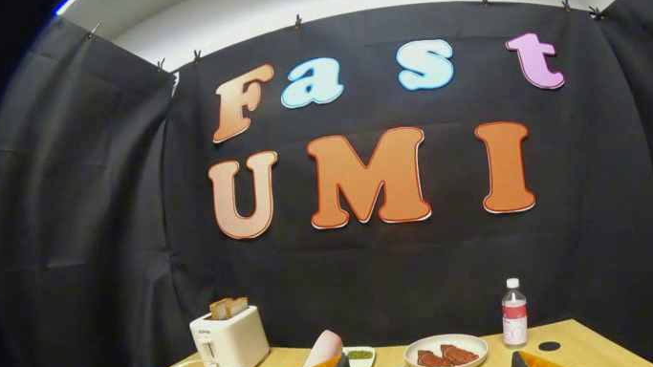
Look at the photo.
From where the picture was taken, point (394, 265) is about 81.4 centimeters away.
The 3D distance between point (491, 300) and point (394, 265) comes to 29.7 centimeters.
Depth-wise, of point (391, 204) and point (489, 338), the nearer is point (489, 338).
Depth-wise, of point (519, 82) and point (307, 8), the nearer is point (519, 82).
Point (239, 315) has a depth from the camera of 67.7 centimeters.
